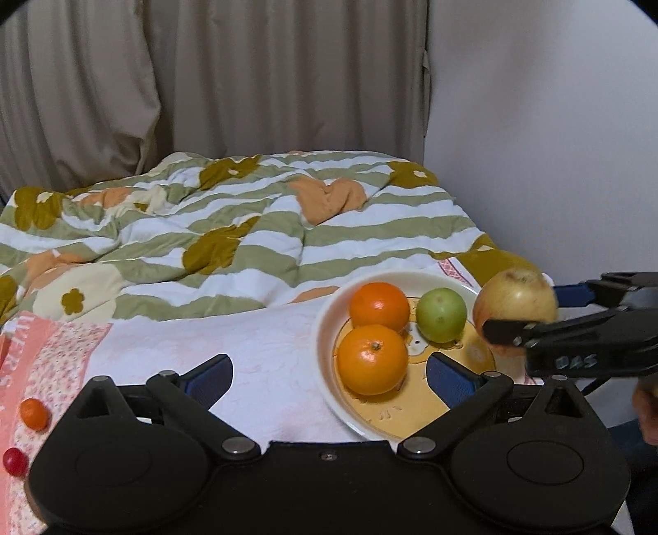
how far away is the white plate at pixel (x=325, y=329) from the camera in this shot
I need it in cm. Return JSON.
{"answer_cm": 27.7}

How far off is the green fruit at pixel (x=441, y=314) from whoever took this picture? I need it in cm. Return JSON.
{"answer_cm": 26.9}

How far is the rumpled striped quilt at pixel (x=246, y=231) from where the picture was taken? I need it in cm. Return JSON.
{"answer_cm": 72.9}

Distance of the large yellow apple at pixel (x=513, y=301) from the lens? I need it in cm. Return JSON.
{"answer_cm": 18.8}

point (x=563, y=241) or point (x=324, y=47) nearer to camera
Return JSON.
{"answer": "point (x=563, y=241)"}

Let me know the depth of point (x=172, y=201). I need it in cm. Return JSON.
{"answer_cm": 86.9}

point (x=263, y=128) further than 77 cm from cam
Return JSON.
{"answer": true}

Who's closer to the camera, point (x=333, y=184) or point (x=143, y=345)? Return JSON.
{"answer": "point (x=143, y=345)"}

